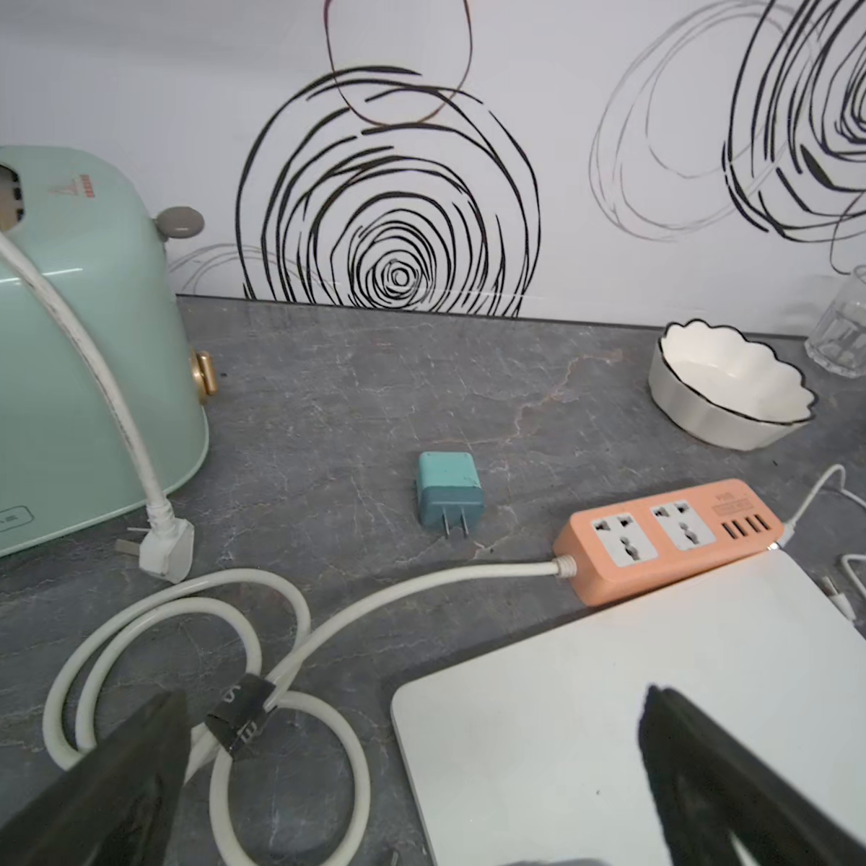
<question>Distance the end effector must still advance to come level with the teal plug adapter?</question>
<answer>220 mm.</answer>
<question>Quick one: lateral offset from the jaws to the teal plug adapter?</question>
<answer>25 mm to the right.</answer>
